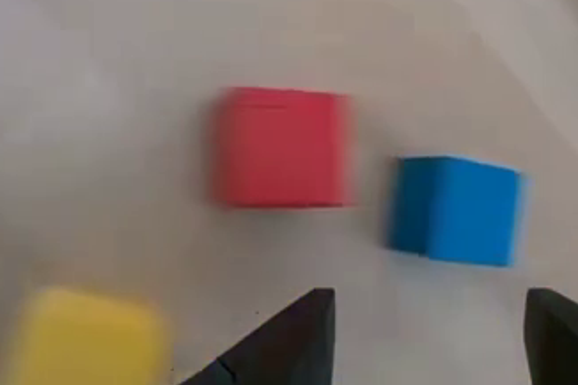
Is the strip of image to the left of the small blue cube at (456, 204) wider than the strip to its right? Yes
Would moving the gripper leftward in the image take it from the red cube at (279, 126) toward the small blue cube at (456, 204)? No
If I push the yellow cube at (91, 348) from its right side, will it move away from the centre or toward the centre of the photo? Away from the centre
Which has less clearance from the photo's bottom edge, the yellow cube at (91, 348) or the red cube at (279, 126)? The yellow cube
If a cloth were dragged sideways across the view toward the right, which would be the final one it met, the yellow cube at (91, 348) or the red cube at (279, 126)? The red cube
